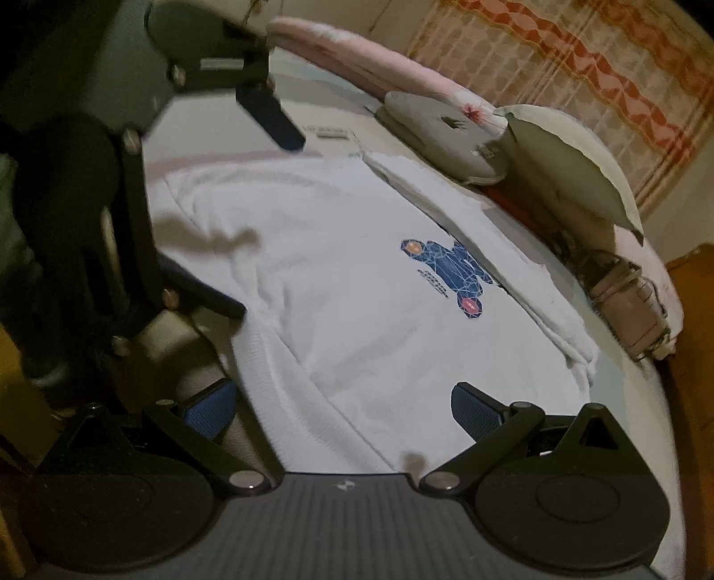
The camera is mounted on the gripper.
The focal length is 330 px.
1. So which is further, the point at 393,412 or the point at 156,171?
the point at 156,171
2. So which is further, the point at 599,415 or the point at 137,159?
the point at 137,159
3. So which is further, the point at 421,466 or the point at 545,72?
the point at 545,72
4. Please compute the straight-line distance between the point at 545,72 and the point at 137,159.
106.4 inches
